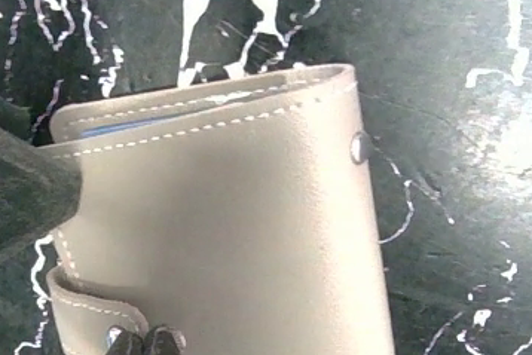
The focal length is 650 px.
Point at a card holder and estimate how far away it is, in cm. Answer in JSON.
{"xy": [216, 241], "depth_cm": 14.0}
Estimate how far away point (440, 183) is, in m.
0.142
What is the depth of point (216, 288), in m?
0.146
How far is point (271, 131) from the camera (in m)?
0.125
